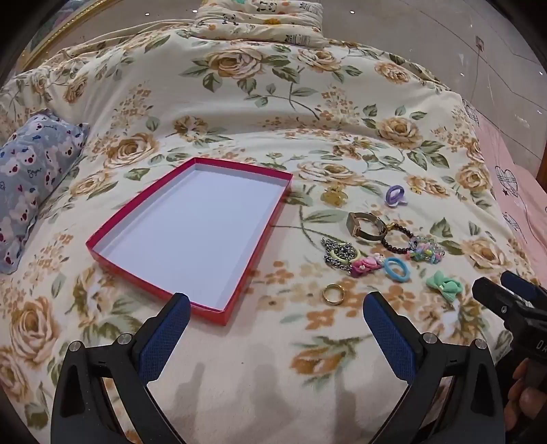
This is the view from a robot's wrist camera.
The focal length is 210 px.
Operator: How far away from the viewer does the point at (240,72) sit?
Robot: About 47.2 cm
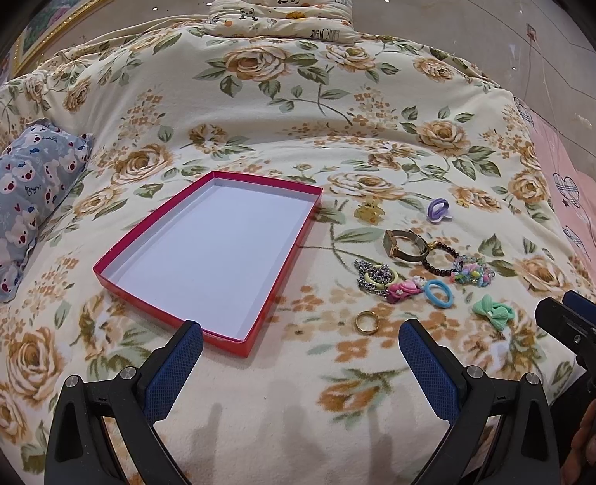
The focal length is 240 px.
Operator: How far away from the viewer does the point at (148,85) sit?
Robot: About 44.7 cm
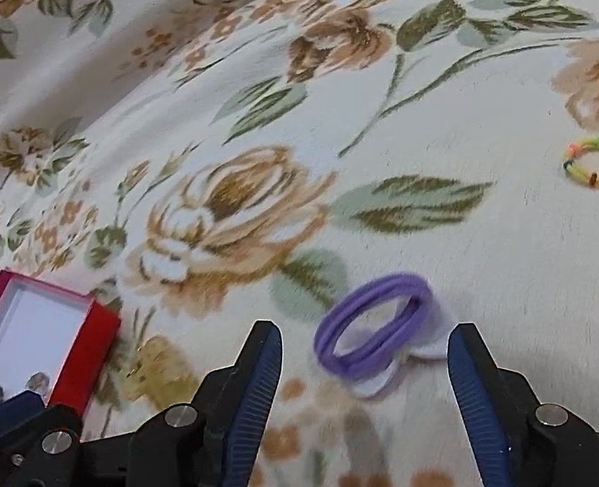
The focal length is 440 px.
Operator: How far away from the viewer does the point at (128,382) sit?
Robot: About 23.8 cm
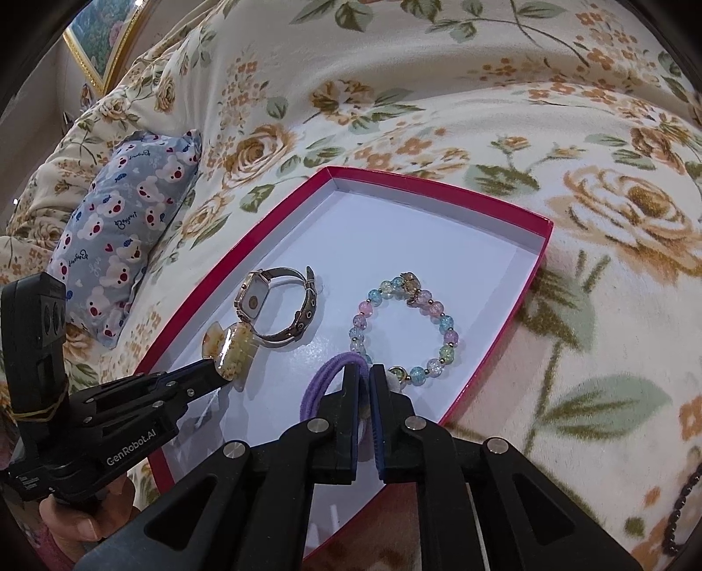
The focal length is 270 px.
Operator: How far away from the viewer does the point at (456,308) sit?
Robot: About 14.4 cm
